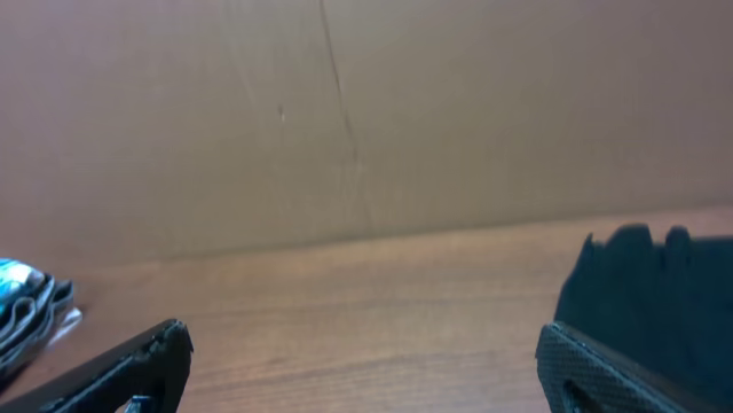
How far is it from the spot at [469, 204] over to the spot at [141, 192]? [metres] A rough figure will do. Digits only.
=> 0.60
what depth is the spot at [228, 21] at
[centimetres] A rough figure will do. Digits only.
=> 53
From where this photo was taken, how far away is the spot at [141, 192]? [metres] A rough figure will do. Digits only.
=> 0.69
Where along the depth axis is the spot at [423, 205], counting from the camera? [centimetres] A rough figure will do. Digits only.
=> 66
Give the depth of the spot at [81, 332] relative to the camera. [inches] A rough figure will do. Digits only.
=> 24
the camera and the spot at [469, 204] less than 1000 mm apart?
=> Yes.
